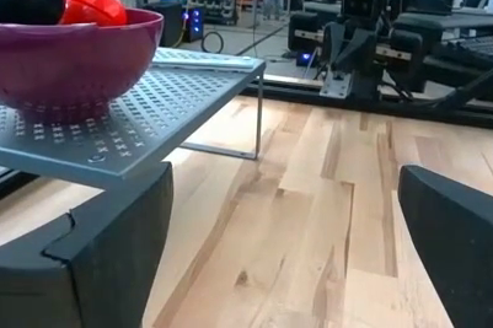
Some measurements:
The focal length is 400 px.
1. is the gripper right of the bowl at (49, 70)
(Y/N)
Y
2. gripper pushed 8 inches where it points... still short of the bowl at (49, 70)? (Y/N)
N
